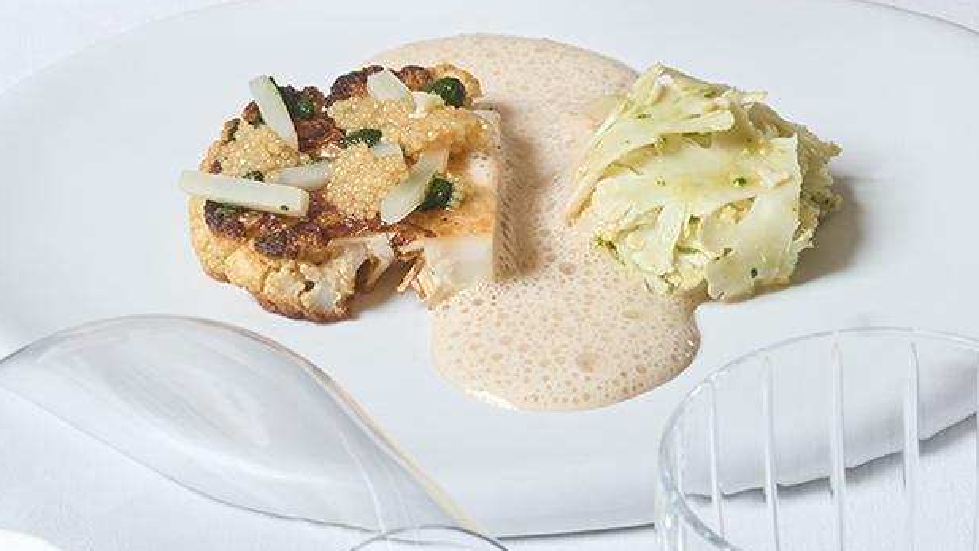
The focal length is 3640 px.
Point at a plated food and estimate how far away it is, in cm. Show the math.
Location: (516, 207)
Edges: (183, 181), (819, 219)
Apparent size = √((819 - 183)² + (219 - 181)²) = 637 px
Physical size ≈ 17.2 cm
Depth = focal length · physical size / apparent size = 3640 · 17.2 / 637 = 98.3 cm
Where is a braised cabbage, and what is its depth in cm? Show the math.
Location: (702, 186)
Edges: (581, 159), (825, 213)
Apparent size = √((825 - 581)² + (213 - 159)²) = 250 px
Physical size ≈ 6.7 cm
Depth = focal length · physical size / apparent size = 3640 · 6.7 / 250 = 97.6 cm
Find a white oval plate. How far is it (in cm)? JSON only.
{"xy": [176, 84], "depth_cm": 105.8}
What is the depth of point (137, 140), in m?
1.036
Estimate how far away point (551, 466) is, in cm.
90.6
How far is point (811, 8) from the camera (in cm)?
108.3
